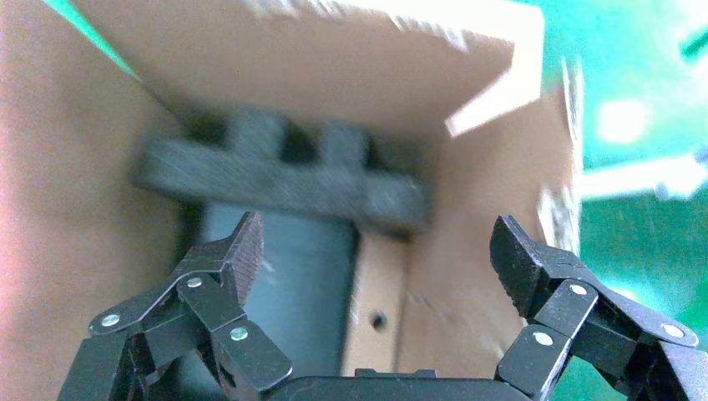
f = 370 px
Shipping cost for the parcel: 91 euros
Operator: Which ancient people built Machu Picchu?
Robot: The Inca built Machu Picchu in the 15th century.
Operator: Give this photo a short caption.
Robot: Gripper over an open cardboard box
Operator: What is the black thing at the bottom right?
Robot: It is one of the gripper's jointed black fingers.
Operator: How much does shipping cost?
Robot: 91 euros
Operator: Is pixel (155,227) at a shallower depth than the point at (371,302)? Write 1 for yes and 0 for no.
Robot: 1
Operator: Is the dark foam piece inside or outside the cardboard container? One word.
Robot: Inside
